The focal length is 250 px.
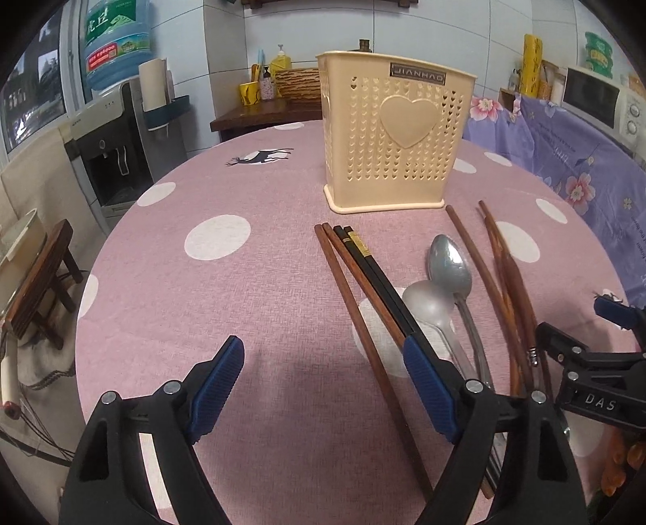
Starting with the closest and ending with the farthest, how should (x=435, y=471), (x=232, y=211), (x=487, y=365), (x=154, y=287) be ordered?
(x=435, y=471), (x=487, y=365), (x=154, y=287), (x=232, y=211)

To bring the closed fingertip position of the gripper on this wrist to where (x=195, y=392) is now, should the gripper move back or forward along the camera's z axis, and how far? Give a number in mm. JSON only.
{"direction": "back", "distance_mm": 63}

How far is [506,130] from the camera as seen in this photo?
0.562m

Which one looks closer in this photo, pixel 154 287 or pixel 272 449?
pixel 272 449

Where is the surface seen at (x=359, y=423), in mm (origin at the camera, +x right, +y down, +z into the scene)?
(20, 83, 115)

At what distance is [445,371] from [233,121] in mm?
873

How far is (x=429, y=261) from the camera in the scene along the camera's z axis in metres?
0.182

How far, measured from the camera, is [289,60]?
81.7cm

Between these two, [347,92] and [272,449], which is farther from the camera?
[347,92]

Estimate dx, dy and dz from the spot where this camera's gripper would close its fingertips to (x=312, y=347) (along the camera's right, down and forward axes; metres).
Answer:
(-0.007, 0.012, 0.018)

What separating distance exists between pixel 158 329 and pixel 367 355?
0.503ft

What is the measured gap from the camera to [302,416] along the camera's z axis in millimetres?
119

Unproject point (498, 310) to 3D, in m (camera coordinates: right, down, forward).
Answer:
(0.139, 0.031, 0.159)

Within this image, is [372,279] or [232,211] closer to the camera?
[372,279]

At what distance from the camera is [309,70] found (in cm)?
58.2

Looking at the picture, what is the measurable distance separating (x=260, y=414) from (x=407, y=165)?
235mm

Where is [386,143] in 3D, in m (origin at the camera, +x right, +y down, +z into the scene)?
(0.055, -0.112, 0.194)

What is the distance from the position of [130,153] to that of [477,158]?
941 millimetres

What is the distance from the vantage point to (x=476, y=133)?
1.974 ft

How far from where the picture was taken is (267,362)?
0.465 ft

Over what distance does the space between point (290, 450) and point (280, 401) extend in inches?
1.17

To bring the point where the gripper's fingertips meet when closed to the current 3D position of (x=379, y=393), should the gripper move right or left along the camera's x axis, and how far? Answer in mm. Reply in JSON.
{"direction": "right", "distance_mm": 32}

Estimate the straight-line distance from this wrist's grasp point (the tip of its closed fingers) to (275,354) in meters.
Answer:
0.037

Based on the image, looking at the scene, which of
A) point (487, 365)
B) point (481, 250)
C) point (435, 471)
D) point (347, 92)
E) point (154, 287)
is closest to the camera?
point (435, 471)

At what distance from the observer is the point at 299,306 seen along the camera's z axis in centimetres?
17.0

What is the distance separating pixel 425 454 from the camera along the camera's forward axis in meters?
0.099

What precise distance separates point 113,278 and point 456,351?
0.316 meters
